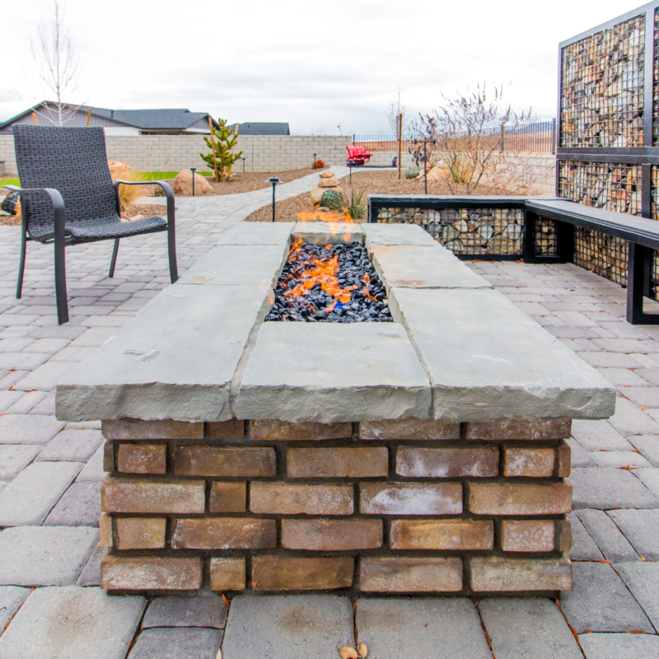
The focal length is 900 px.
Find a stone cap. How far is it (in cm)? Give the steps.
Location: (324, 358)
Endpoints: (81, 362), (612, 391)
Size in pixels = √((612 - 81)² + (391 - 362)²) = 532 px
True size ≈ 104.5 cm
Depth = focal length · true size / size in pixels = 900 · 104.5 / 532 = 176.8 cm
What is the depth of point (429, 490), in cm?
171.0
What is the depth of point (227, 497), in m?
1.708
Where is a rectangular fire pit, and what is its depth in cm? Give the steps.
Location: (336, 425)
Endpoints: (60, 417), (612, 413)
Size in pixels = √((612 - 60)² + (417 - 413)²) = 552 px
True size ≈ 105.2 cm
Depth = focal length · true size / size in pixels = 900 · 105.2 / 552 = 171.5 cm
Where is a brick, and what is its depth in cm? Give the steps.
Location: (224, 534)
Endpoints: (172, 534), (276, 533)
Size in pixels = √((276 - 172)² + (534 - 533)²) = 104 px
True size ≈ 19.8 cm
Depth = focal length · true size / size in pixels = 900 · 19.8 / 104 = 171.3 cm
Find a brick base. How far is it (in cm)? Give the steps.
Location: (335, 508)
Endpoints: (105, 505), (569, 508)
Size in pixels = √((569 - 105)² + (508 - 505)²) = 464 px
True size ≈ 88.4 cm
Depth = focal length · true size / size in pixels = 900 · 88.4 / 464 = 171.5 cm
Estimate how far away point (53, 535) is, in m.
1.913
